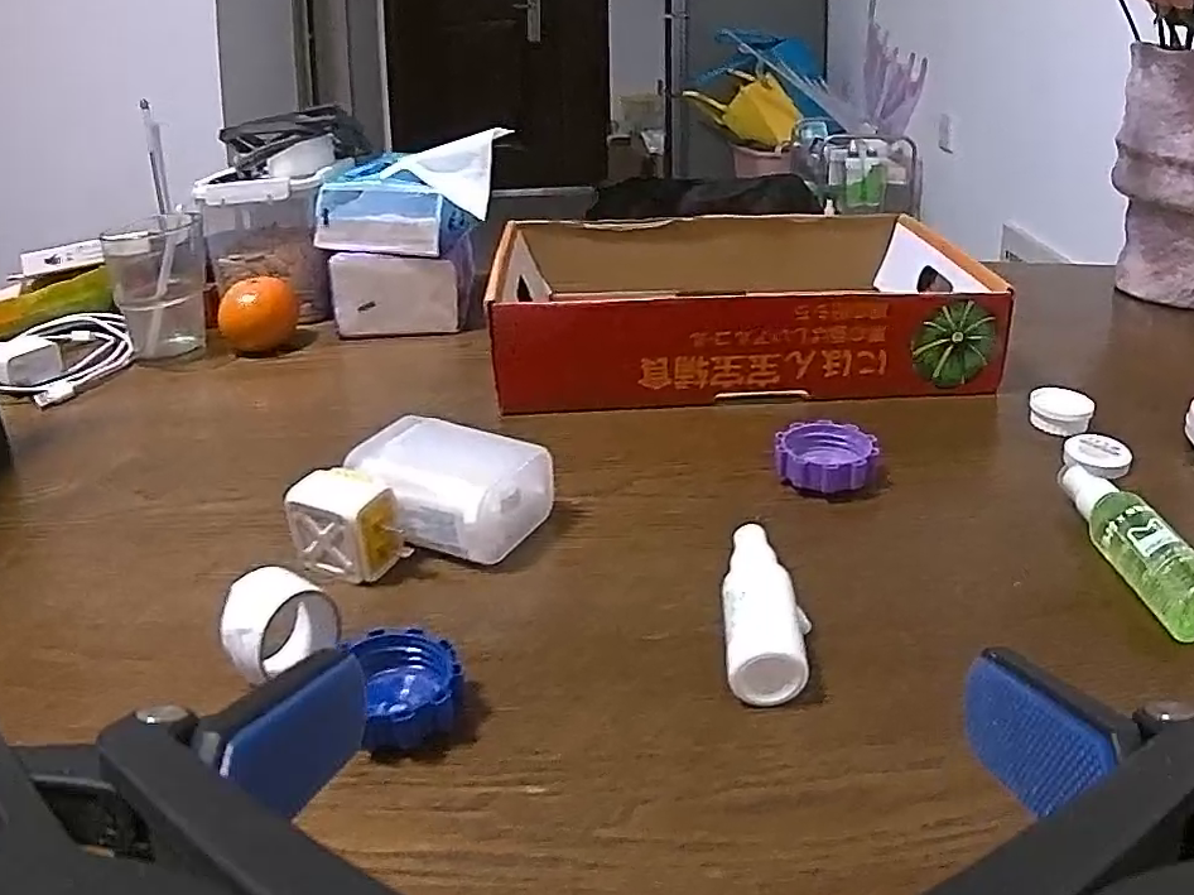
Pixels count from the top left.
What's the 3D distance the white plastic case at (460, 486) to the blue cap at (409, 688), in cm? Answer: Approx. 11.5 cm
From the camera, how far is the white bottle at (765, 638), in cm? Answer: Approx. 33.5 cm
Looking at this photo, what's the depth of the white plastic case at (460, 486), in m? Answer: Approx. 0.415 m
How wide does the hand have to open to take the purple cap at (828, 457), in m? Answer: Approx. 0.056 m
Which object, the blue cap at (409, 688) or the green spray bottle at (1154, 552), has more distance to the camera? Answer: The green spray bottle
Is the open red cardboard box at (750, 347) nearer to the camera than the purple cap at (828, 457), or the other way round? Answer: The purple cap
